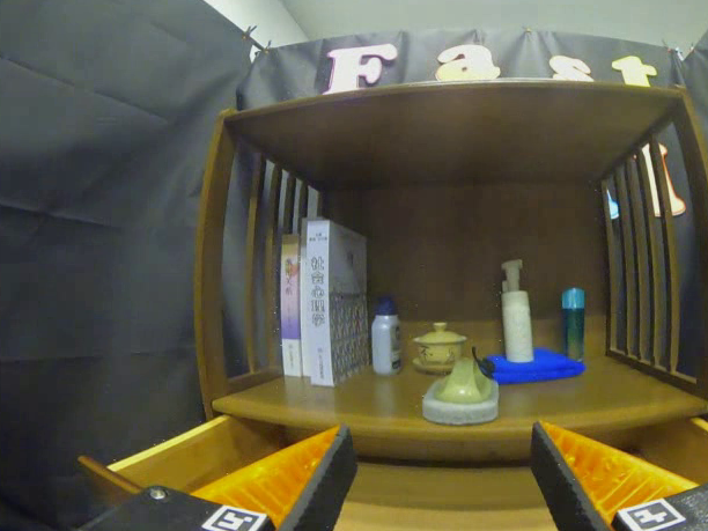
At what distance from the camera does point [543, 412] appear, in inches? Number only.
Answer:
12.6
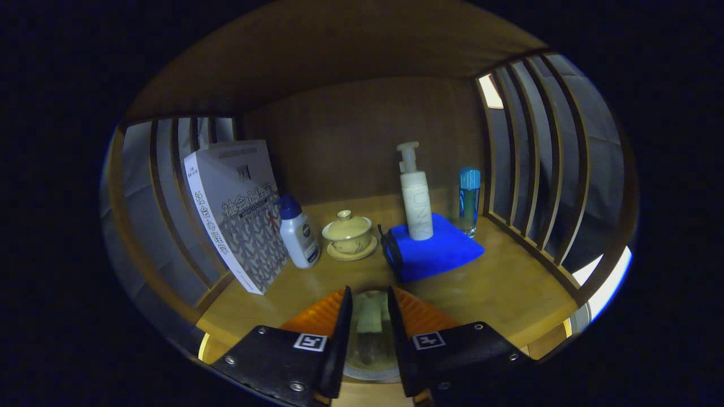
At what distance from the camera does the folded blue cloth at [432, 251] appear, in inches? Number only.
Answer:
10.1
